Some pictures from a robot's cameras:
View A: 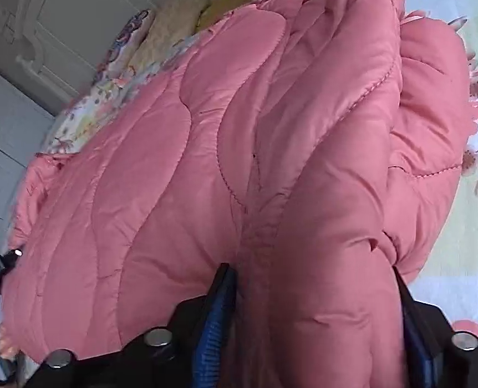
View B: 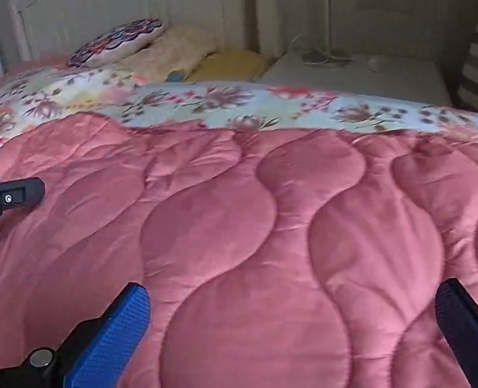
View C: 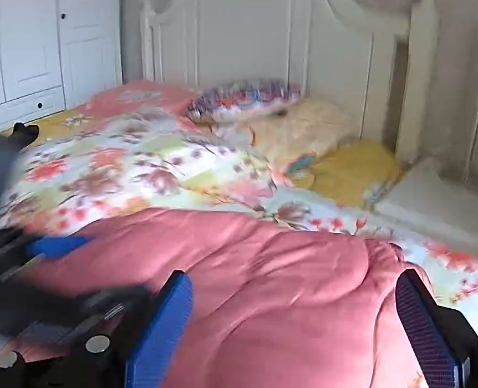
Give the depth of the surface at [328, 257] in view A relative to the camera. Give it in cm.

8.4

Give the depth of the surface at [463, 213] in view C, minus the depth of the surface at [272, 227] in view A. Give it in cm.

51.8

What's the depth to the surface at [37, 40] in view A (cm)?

148.0

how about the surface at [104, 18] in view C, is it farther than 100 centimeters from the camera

yes

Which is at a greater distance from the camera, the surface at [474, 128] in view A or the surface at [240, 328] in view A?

surface at [474, 128] in view A

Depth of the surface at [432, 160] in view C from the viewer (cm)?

85.3

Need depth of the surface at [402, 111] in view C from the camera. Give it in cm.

103.0

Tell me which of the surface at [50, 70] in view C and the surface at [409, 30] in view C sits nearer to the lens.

surface at [409, 30] in view C

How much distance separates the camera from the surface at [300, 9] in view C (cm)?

117.3

